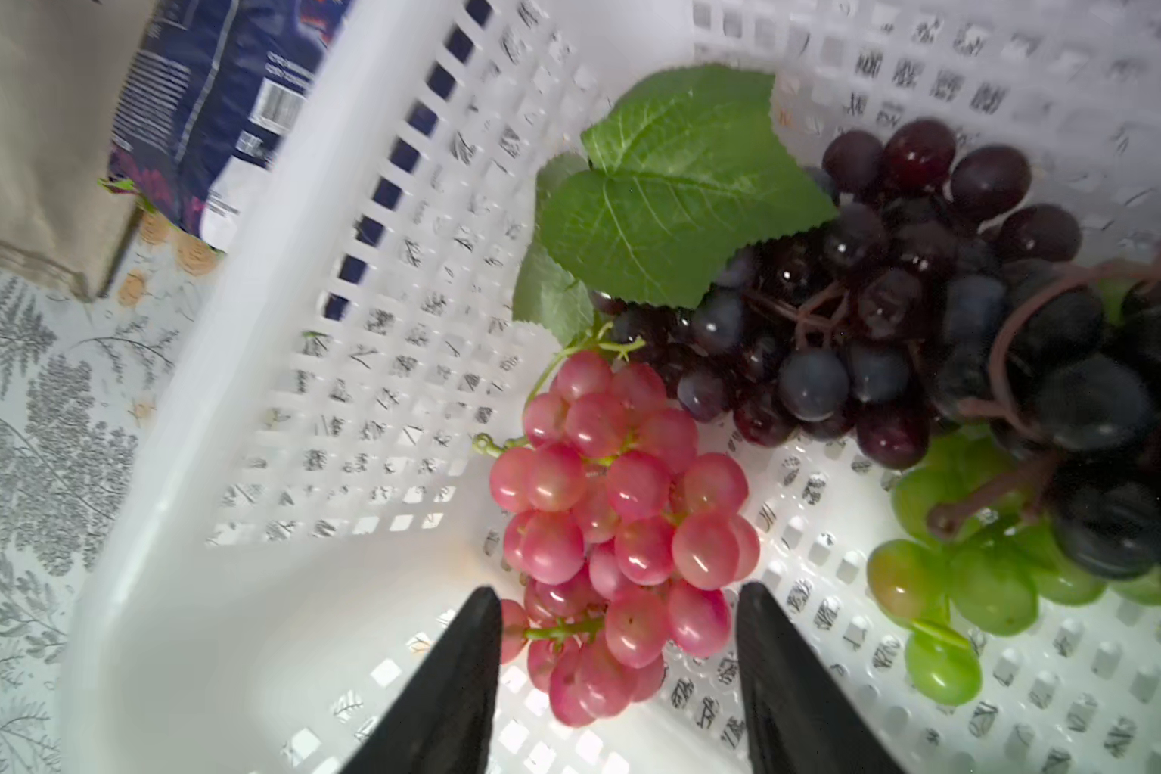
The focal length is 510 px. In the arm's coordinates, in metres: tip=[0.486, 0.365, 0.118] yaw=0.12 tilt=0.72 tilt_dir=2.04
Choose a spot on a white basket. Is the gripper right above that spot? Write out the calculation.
White basket: at (1086, 12)
Going straight down, the gripper lands at: (654, 567)
Offset right in the image ≈ 0.100 m
Offset up in the image ≈ 0.116 m
Image right, in the arm's axes = (cos(yaw), sin(yaw)) = (cos(0.12), sin(0.12)) = (0.993, 0.120)
Image up, in the arm's axes = (-sin(yaw), cos(yaw)) = (-0.120, 0.993)
Move = offset right × image right + offset up × image up = 0.100 × (0.993, 0.120) + 0.116 × (-0.120, 0.993) = (0.085, 0.127) m
New position = tip + move = (0.486, 0.365) + (0.085, 0.127) = (0.571, 0.492) m
Distance to move = √(0.085² + 0.127²) = 0.153 m
Lined up (within 0.02 m)? 0.153 ≥ 0.02, so no
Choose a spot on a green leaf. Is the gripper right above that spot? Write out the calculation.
Green leaf: at (698, 185)
Going straight down, the gripper lands at: (654, 567)
Offset right in the image ≈ 0.014 m
Offset up in the image ≈ 0.093 m
Image right, in the arm's axes = (cos(yaw), sin(yaw)) = (cos(0.12), sin(0.12)) = (0.993, 0.120)
Image up, in the arm's axes = (-sin(yaw), cos(yaw)) = (-0.120, 0.993)
Move = offset right × image right + offset up × image up = 0.014 × (0.993, 0.120) + 0.093 × (-0.120, 0.993) = (0.003, 0.094) m
New position = tip + move = (0.486, 0.365) + (0.003, 0.094) = (0.489, 0.459) m
Distance to move = √(0.003² + 0.094²) = 0.094 m
Lined up (within 0.02 m)? 0.094 ≥ 0.02, so no
